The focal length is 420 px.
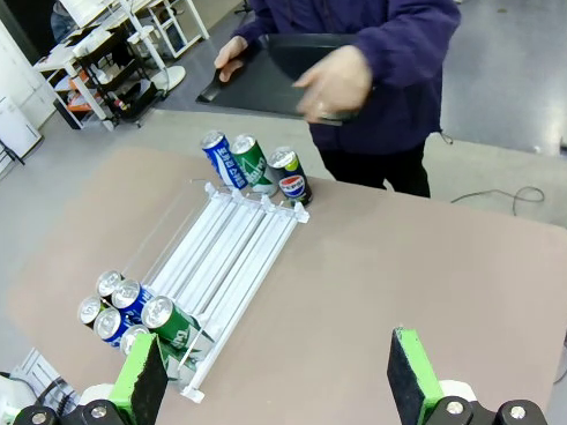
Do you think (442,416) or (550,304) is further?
(550,304)

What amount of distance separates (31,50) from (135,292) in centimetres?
437.7

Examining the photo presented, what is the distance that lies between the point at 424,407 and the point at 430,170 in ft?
6.316

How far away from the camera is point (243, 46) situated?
0.925 metres

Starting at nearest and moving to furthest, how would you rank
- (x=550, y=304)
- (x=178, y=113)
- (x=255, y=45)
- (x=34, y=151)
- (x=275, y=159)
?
(x=550, y=304)
(x=275, y=159)
(x=255, y=45)
(x=178, y=113)
(x=34, y=151)

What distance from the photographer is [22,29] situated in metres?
3.565

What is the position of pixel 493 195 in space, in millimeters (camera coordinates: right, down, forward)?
(918, -72, 1682)

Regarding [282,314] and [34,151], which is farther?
[34,151]

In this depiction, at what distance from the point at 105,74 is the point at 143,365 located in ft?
10.734

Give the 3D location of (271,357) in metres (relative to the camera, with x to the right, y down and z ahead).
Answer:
(-0.018, 0.220, 0.614)

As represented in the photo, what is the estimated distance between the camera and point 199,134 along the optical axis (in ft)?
8.871

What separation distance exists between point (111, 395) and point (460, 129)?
2.167 m

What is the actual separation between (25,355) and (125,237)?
179.4cm

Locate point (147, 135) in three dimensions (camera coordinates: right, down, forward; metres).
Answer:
(-0.997, -0.560, 2.936)

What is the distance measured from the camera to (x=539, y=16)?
243.3 centimetres

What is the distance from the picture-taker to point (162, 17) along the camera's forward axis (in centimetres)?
368.9

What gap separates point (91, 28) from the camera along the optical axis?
303.4 cm

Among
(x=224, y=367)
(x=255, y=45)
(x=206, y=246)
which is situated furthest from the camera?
(x=255, y=45)

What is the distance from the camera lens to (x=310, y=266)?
2.284 feet

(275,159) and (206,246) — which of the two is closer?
(275,159)

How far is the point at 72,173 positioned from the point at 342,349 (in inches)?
120.88

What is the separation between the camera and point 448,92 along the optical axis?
219.6 centimetres

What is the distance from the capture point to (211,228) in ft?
2.698
